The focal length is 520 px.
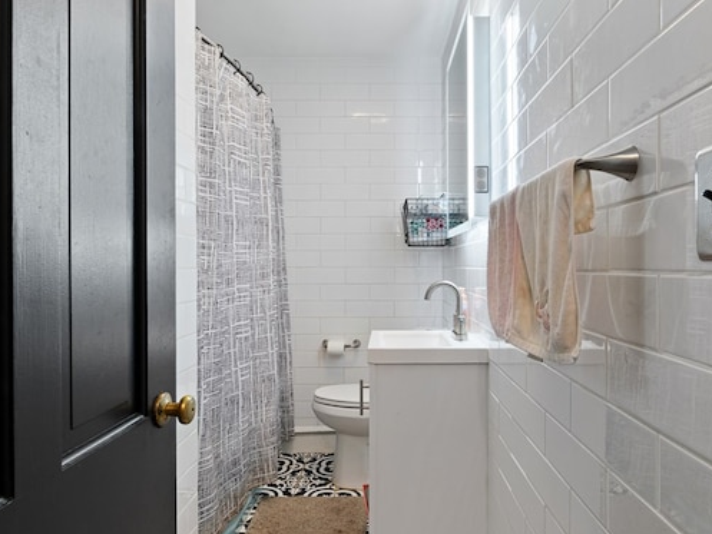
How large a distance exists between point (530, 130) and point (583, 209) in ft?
1.84

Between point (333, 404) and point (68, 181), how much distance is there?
2.01 metres

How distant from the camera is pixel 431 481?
1647 mm

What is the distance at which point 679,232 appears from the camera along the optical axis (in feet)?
1.92

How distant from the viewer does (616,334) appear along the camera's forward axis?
30.1 inches

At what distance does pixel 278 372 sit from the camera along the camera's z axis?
292cm

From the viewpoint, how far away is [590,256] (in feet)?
2.88

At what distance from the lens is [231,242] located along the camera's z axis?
2.33 m

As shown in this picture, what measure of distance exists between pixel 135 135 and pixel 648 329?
31.9 inches

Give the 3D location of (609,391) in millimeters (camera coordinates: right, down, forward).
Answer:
(397, 195, 783)

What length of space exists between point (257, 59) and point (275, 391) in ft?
6.54

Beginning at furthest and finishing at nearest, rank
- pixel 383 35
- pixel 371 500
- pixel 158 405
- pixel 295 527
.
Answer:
1. pixel 383 35
2. pixel 295 527
3. pixel 371 500
4. pixel 158 405

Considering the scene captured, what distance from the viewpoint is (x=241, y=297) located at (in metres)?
2.42

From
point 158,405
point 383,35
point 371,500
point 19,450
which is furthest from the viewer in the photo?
point 383,35

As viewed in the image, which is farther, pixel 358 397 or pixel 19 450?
pixel 358 397

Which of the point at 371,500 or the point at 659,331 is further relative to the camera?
the point at 371,500

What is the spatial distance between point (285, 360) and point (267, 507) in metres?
0.84

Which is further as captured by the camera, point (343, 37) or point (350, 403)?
point (343, 37)

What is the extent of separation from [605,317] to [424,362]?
34.8 inches

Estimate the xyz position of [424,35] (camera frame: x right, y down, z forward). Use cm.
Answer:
(39, -129, 286)

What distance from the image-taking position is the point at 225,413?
7.34 feet

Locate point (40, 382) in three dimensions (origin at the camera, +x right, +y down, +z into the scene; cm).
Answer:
(-34, 13, 59)

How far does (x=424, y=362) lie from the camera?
1.65m
